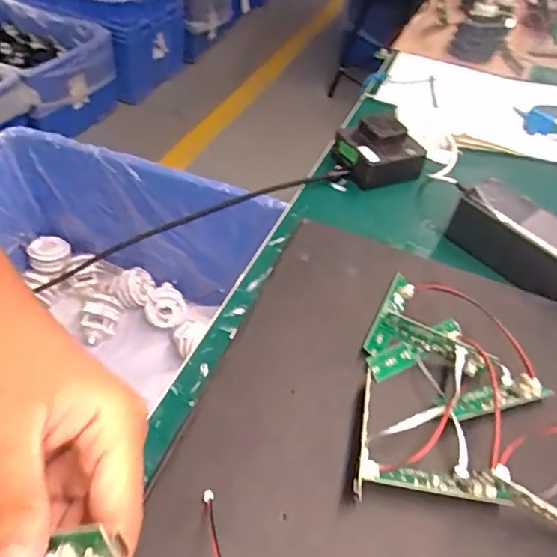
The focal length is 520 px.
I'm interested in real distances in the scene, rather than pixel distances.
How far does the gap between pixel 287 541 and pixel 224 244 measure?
62.6 centimetres

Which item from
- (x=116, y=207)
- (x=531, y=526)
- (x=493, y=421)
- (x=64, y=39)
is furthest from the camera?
(x=64, y=39)

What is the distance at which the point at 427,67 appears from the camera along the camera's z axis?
72.6cm

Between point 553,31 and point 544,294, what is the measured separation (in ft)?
1.76

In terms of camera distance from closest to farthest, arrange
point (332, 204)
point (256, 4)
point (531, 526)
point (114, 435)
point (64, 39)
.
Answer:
point (114, 435) → point (531, 526) → point (332, 204) → point (64, 39) → point (256, 4)

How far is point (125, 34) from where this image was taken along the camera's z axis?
1.76m

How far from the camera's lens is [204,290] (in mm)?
947

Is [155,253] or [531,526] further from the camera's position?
[155,253]

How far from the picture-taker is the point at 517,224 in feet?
1.40

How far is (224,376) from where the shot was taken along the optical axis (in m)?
0.35

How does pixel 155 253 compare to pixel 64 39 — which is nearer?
pixel 155 253

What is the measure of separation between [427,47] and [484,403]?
2.023 ft

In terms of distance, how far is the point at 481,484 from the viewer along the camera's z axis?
30.0 cm

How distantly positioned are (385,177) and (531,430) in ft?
0.96

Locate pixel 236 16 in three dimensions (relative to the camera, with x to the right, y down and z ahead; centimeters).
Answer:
(-17.0, -107.3, 213.4)

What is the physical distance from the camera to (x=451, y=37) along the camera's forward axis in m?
0.74

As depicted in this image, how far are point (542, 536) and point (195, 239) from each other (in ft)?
2.26

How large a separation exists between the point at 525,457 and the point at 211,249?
0.65 m

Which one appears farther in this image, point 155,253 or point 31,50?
point 31,50

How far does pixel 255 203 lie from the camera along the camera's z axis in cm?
80.2

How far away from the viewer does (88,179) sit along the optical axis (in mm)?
880

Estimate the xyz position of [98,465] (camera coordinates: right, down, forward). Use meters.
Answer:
(-0.066, 0.069, 0.192)

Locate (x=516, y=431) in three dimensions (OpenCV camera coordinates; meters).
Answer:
(0.145, 0.093, 0.317)
